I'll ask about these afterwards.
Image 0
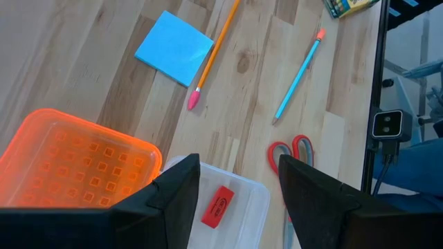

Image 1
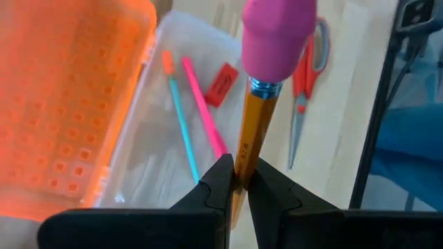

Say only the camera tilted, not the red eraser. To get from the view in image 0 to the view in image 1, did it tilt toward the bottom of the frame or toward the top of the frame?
Toward the bottom of the frame.

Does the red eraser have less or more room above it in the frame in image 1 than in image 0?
Less.

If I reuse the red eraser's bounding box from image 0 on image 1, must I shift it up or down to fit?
Up.

